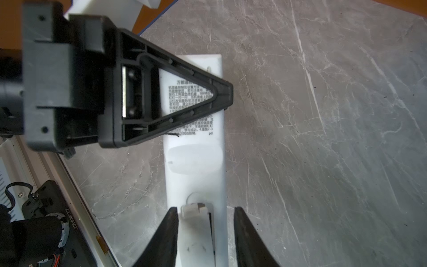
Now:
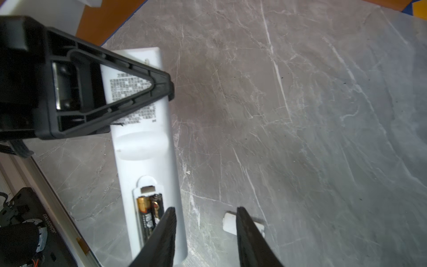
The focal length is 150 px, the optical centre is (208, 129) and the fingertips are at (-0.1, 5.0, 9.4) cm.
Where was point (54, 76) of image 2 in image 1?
[123, 81]
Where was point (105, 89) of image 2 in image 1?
[161, 96]
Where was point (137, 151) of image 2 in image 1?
[189, 165]
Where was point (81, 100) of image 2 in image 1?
[143, 108]
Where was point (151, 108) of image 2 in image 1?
[208, 120]
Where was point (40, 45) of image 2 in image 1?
[113, 47]
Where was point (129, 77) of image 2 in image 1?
[188, 85]
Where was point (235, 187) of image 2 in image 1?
[263, 199]
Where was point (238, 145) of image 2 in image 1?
[267, 155]
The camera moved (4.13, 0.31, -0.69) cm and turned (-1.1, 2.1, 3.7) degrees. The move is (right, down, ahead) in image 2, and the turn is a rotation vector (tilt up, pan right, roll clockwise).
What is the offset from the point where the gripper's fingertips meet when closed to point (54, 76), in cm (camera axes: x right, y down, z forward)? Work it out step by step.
Match in image 1: (123, 81)
Lens distortion: small
With the camera's turn undone = (123, 81) rotated by (1.1, -2.1, -3.7) degrees = (112, 83)
Shift in x = 112 - 54 = 58 px
Pixels from centre = 112 - 208 = -96 px
Depth = (focal length · move right - pixels from centre · move ahead) / shift = (150 · 4.13 - (-96) · (-0.69)) / 58 = (619.5 - 66.24) / 58 = 553.26 / 58 = 9.5 cm
Right of the camera ≈ -9.7 cm
Down from the camera ≈ -3.1 cm
Offset = (right, down, depth) - fingertips = (-9.7, -3.1, 9.5) - (-0.1, 5.0, 9.4) = (-9.6, -8.1, 0.1) cm
Between the fingers? no
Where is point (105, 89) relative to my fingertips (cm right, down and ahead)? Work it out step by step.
Match in image 1: (161, 96)
Lens distortion: small
With the camera's turn undone = (161, 96) rotated by (1.1, -2.1, -3.7) degrees = (153, 96)
Shift in x = 153 - 105 = 48 px
Pixels from centre = 153 - 208 = -55 px
Depth = (focal length · move right - pixels from centre · move ahead) / shift = (150 · 4.13 - (-55) · (-0.69)) / 48 = (619.5 - 37.95) / 48 = 581.55 / 48 = 12.1 cm
Right of the camera ≈ -8.3 cm
Down from the camera ≈ -3.0 cm
Offset = (right, down, depth) - fingertips = (-8.3, -3.0, 12.1) - (-0.1, 5.0, 9.4) = (-8.2, -8.0, 2.7) cm
Between the fingers? no
